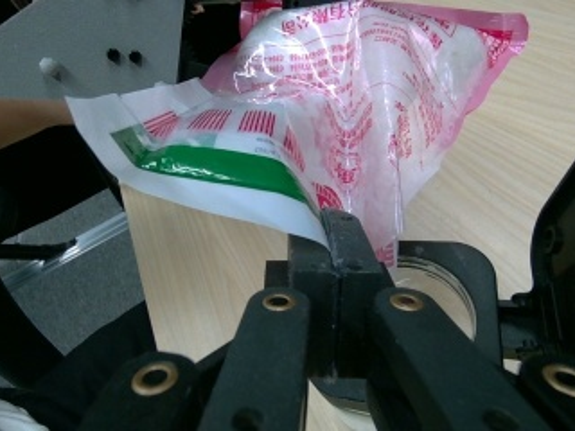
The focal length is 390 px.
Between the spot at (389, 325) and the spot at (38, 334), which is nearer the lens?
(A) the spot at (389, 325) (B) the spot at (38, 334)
(A) the spot at (389, 325)
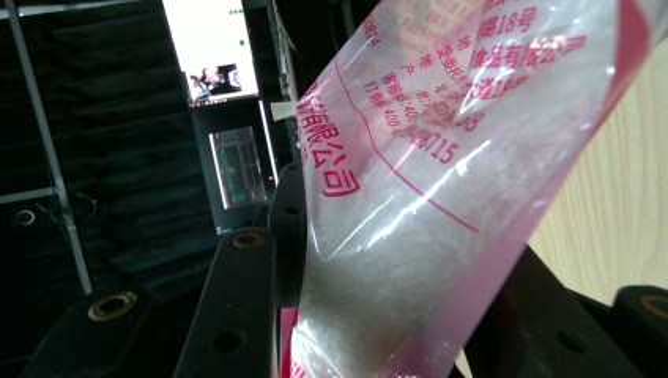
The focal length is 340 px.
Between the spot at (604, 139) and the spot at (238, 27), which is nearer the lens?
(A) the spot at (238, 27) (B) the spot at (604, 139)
(B) the spot at (604, 139)
